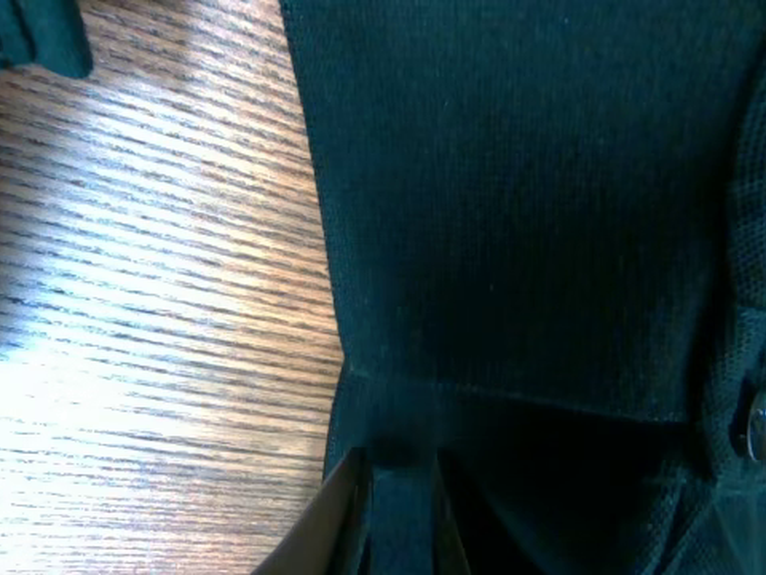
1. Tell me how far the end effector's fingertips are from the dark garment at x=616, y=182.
2.4 in from the fingertips.
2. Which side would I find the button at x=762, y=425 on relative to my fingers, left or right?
I'd say right.
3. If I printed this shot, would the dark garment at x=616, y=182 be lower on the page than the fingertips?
No.
